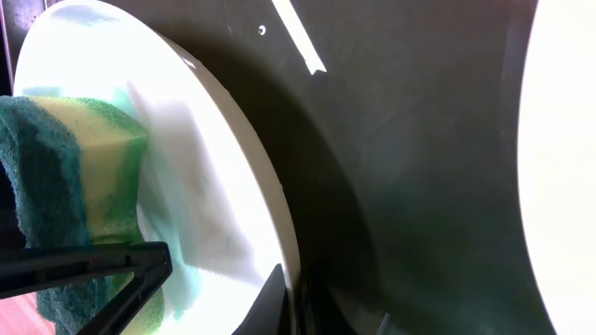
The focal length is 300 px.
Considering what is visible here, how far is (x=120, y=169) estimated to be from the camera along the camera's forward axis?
0.125 metres

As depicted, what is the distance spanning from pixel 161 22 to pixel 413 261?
122 millimetres

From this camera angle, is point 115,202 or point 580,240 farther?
point 115,202

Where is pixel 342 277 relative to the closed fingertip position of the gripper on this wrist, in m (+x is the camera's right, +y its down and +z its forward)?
(0.015, 0.001, 0.002)

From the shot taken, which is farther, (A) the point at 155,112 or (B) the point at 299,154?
(A) the point at 155,112

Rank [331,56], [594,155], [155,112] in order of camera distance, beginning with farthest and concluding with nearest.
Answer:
[155,112], [331,56], [594,155]

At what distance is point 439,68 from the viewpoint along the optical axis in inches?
2.79

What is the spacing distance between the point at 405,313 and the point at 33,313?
36.3 cm

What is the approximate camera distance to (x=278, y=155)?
10.0 cm

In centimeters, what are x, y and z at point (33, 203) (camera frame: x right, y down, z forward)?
(-10.4, 1.5, 11.9)

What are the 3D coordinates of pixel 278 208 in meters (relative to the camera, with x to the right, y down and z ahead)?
(-0.005, 0.012, 0.087)

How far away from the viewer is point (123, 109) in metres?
0.132

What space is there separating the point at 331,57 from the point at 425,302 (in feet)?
0.242

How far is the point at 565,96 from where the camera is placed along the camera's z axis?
0.060m

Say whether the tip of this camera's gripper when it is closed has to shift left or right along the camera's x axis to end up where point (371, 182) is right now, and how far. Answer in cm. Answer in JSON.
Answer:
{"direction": "right", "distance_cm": 2.2}

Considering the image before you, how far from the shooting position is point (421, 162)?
0.077m

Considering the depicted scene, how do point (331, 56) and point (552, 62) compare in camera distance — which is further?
point (331, 56)

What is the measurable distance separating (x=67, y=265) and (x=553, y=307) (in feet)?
0.438

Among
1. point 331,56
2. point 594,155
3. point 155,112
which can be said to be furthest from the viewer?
point 155,112

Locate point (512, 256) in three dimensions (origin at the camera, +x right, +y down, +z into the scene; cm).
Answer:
(5.1, 2.1, 7.1)

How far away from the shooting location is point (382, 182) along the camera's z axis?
0.084 meters

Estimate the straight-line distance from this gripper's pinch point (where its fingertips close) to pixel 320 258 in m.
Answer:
0.011

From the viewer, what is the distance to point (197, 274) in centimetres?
12.9

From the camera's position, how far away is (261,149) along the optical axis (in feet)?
0.304

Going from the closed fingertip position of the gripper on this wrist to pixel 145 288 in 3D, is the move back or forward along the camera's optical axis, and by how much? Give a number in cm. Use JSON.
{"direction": "forward", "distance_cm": 2.4}

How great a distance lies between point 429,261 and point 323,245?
0.032m

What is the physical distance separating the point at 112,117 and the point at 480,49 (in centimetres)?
13.4
